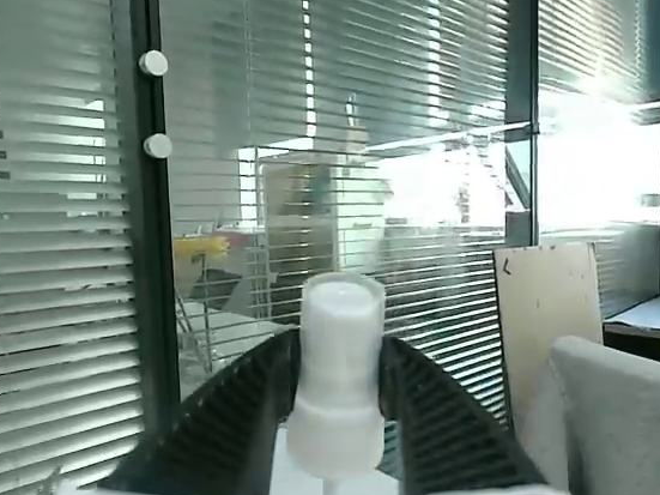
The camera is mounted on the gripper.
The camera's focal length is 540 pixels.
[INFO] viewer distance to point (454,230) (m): 1.193
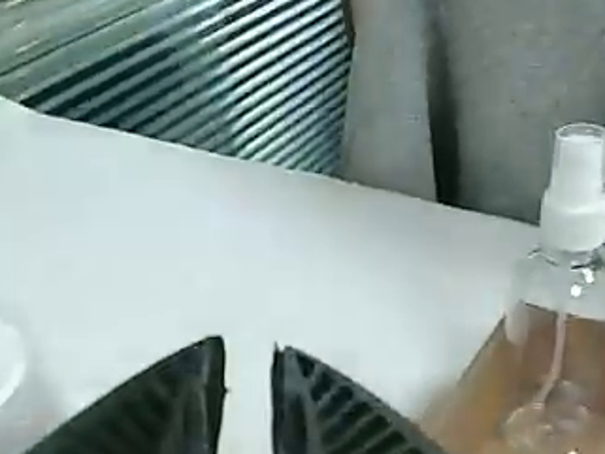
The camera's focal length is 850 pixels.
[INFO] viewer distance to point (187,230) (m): 0.559
